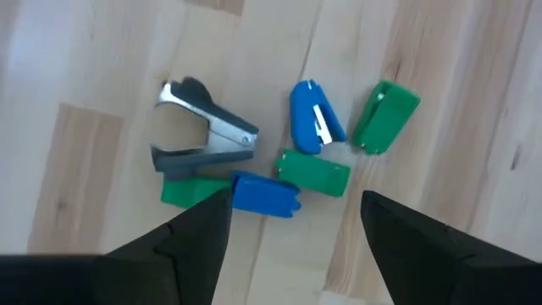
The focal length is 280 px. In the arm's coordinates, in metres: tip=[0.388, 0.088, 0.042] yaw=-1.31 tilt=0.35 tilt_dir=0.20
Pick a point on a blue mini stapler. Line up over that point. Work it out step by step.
Blue mini stapler: pixel (317, 130)
Where the gripper would land: (290, 187)
Error right in the image ≈ 0.015 m
Error up in the image ≈ 0.031 m
Image right, in the arm's axes = (cos(yaw), sin(yaw)) = (cos(-1.31), sin(-1.31)) = (0.258, -0.966)
Image up, in the arm's axes = (-sin(yaw), cos(yaw)) = (0.966, 0.258)
Move = error right * image right + error up * image up = 0.015 * (0.258, -0.966) + 0.031 * (0.966, 0.258) = (0.034, -0.006) m
Target = tip + move = (0.388, 0.088) + (0.034, -0.006) = (0.422, 0.082) m
Length of the move = sqrt(0.034^2 + (-0.006)^2) = 0.035 m
Lined up already (within 0.02 m)? 0.035 >= 0.02, so no
